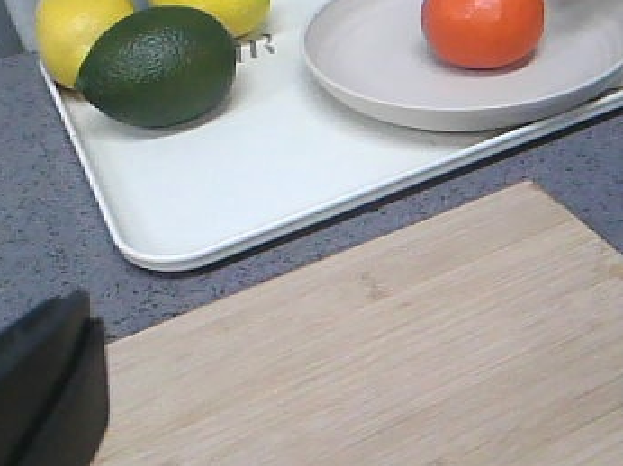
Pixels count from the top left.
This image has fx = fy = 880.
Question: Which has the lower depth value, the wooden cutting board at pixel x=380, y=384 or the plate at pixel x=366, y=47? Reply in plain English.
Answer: It looks like the wooden cutting board is nearer.

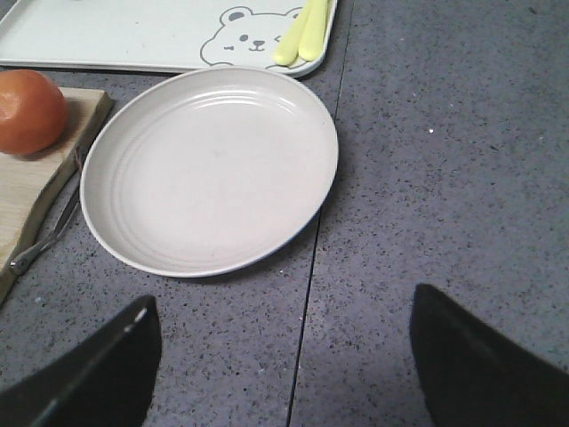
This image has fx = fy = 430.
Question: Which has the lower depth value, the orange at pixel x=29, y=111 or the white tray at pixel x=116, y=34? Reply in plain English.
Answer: It looks like the orange is nearer.

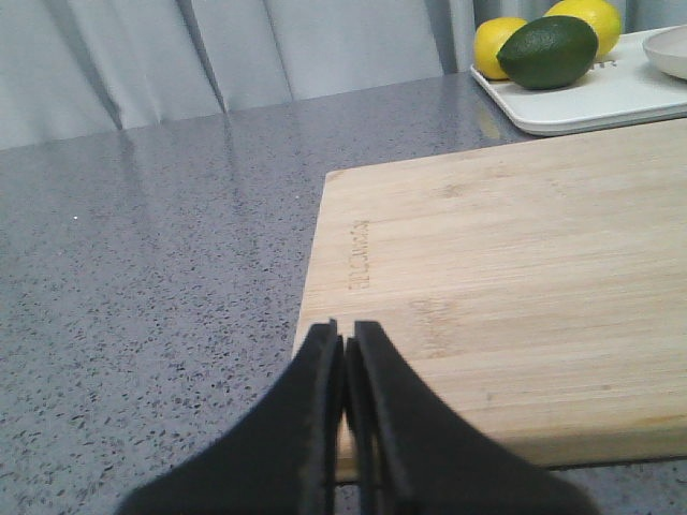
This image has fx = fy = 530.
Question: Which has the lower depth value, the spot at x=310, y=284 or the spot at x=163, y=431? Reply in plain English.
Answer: It looks like the spot at x=163, y=431 is nearer.

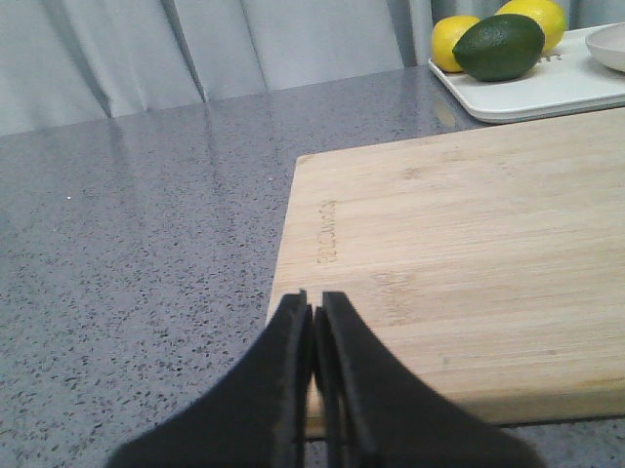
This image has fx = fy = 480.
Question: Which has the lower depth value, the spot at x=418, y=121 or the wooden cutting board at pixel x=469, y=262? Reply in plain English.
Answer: It looks like the wooden cutting board at pixel x=469, y=262 is nearer.

